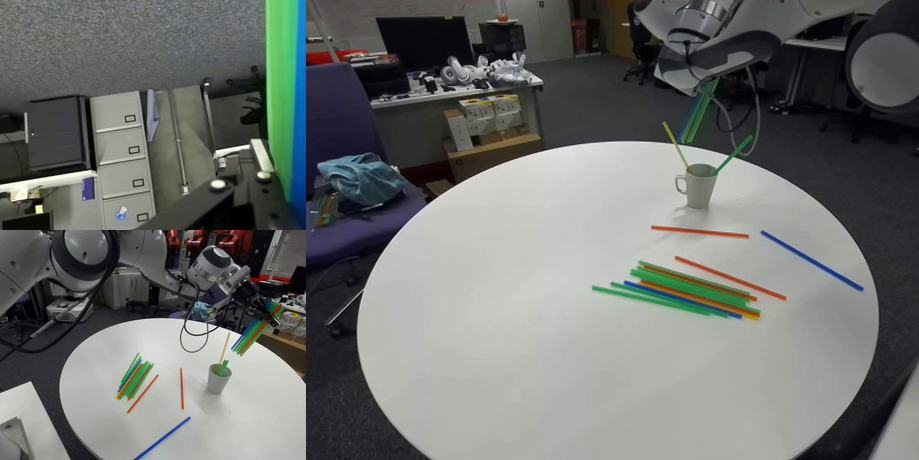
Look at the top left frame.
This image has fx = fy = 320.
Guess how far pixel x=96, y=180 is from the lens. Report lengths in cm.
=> 350.7
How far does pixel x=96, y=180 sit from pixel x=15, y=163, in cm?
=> 101.5
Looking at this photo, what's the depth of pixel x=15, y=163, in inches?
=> 152.6
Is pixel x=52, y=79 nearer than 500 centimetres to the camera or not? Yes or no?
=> Yes
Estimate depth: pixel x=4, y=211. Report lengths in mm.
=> 3644
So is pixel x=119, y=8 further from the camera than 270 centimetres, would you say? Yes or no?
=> No
